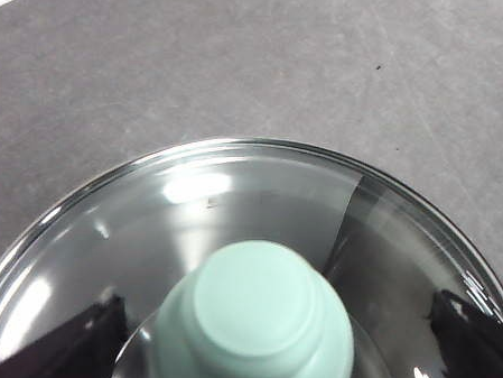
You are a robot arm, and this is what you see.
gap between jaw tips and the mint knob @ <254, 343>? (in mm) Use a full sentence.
The straight-line distance between the gripper tips and the mint knob @ <254, 343> is 20 millimetres.

